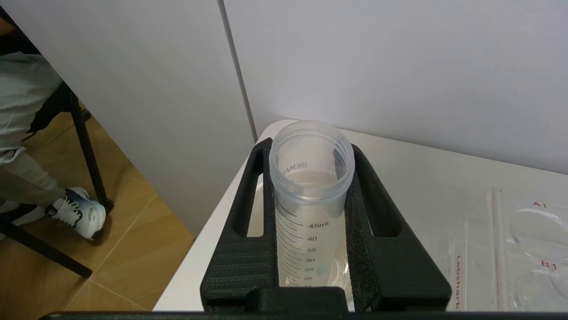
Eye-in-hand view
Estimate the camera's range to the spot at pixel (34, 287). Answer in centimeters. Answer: 106.3
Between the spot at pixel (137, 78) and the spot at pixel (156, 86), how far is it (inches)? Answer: 1.5
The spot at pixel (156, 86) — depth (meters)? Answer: 0.432
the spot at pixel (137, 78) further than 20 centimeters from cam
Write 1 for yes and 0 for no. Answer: 1
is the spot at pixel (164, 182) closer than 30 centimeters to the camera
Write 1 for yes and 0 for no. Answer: 0
